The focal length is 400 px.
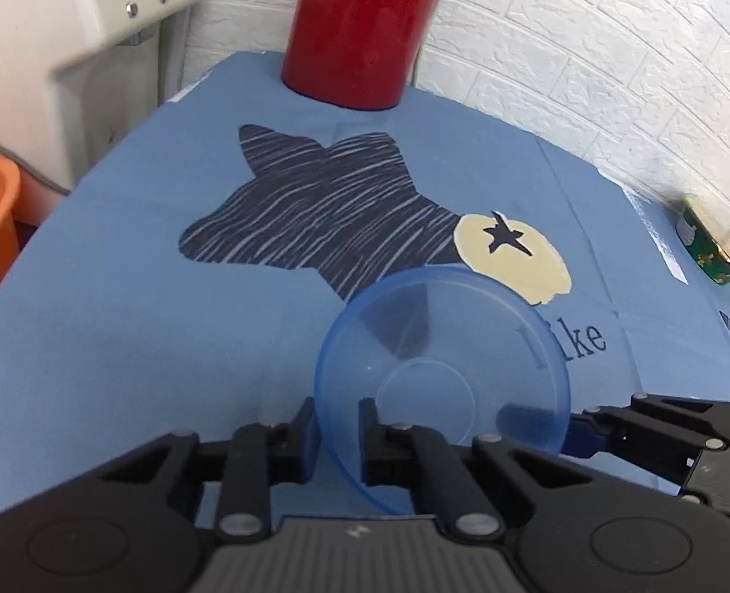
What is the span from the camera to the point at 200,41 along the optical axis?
43.0 centimetres

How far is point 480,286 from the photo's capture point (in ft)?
0.562

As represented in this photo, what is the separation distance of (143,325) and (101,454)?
0.068m

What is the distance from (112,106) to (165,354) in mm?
388

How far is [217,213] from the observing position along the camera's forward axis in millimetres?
237

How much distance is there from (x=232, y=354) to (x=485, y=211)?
0.775 ft

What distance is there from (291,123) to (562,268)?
0.861 feet

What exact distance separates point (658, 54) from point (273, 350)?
1.944 feet

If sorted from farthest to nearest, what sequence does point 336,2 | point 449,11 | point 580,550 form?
point 449,11 > point 336,2 > point 580,550

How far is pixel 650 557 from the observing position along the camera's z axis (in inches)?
1.62

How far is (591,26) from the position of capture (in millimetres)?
363

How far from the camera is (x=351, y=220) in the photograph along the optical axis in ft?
0.875

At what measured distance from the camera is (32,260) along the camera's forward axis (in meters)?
0.176

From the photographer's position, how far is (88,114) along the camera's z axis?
332 mm

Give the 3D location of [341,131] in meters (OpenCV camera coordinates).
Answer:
(-0.021, -0.148, 0.339)

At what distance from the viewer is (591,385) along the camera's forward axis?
0.236m

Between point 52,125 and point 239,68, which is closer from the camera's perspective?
point 52,125

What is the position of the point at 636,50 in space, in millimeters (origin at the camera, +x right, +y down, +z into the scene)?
(359, -330, 368)

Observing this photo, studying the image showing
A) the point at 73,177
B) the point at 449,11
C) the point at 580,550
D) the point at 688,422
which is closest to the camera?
the point at 580,550

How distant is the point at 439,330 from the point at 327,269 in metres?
0.086

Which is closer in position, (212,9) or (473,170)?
(473,170)

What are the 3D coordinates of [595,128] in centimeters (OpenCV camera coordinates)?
(32.9, -24.2, 47.4)

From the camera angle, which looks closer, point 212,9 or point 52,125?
point 52,125
